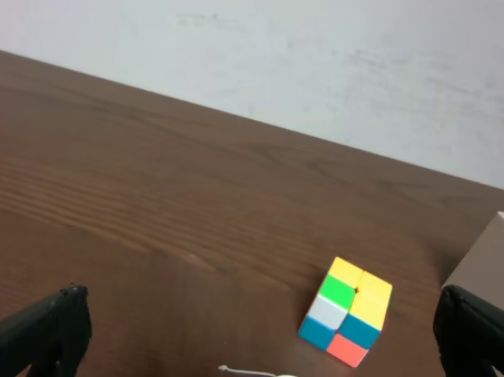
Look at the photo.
**Width of the cube seen at 342,325 greater than 3.7 centimetres? Yes or no?**
Yes.

